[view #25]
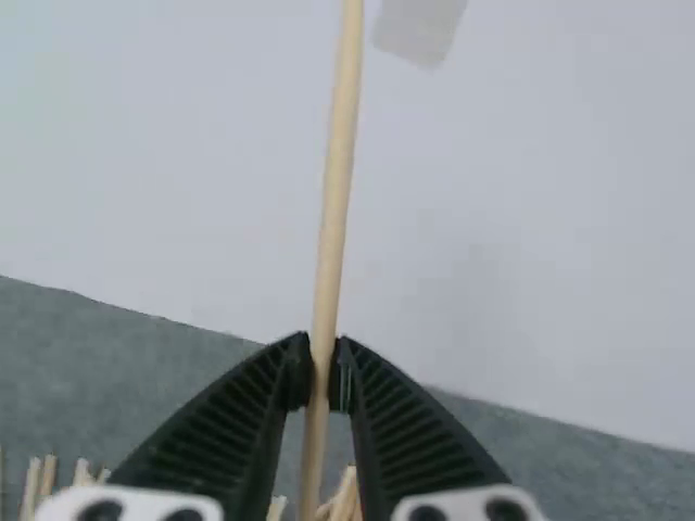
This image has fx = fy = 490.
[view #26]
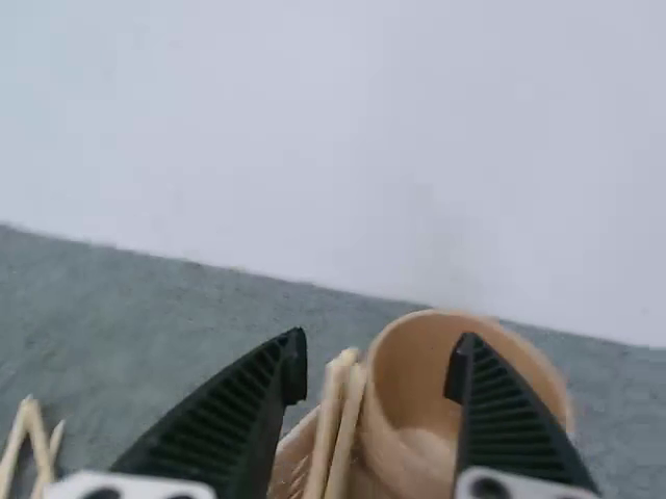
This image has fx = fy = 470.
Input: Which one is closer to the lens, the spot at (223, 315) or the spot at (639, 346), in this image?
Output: The spot at (223, 315)
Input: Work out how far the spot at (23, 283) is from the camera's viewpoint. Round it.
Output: About 39cm
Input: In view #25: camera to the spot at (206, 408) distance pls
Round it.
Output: About 9cm
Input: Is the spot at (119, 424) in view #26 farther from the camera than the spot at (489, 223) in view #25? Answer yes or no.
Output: No
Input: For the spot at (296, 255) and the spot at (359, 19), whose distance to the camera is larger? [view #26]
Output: The spot at (296, 255)
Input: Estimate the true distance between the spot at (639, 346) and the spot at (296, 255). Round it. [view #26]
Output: About 37cm
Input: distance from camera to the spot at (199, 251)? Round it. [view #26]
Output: About 46cm
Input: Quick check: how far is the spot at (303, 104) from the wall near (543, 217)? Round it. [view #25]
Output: About 23cm
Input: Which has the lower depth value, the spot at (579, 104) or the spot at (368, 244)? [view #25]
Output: The spot at (579, 104)
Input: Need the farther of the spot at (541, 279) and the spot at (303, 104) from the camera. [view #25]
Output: The spot at (541, 279)
